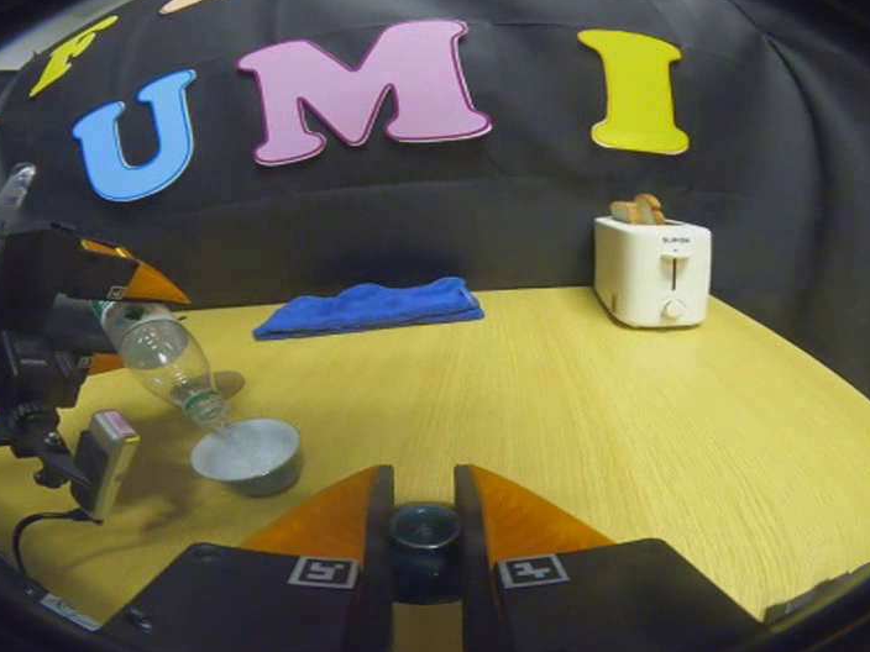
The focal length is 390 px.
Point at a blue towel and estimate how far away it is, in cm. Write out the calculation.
Position in the image: (372, 308)
Opposite edges: (269, 317), (472, 296)
Size in pixels = sqrt((472 - 269)^2 + (317 - 296)^2) = 204 px
Physical size ≈ 33.3 cm
Distance = focal length * physical size / size in pixels = 390 * 33.3 / 204 = 63.7 cm
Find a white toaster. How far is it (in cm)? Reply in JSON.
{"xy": [651, 258], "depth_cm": 40.3}
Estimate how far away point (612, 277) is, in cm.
48.8
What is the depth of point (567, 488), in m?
0.235
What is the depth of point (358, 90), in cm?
49.4
